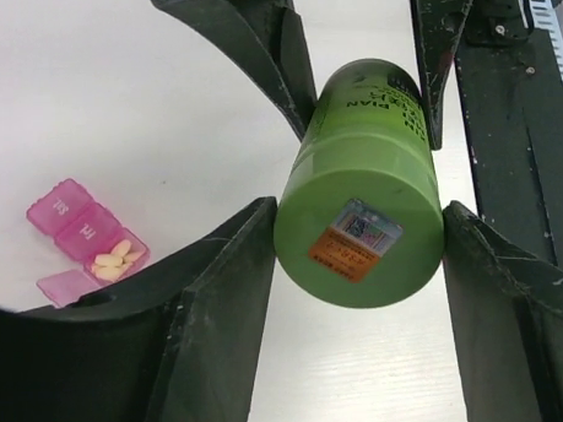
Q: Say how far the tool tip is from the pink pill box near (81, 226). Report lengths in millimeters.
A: About 277 mm from the pink pill box near (81, 226).
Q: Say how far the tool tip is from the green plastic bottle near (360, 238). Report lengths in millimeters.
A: About 15 mm from the green plastic bottle near (360, 238).
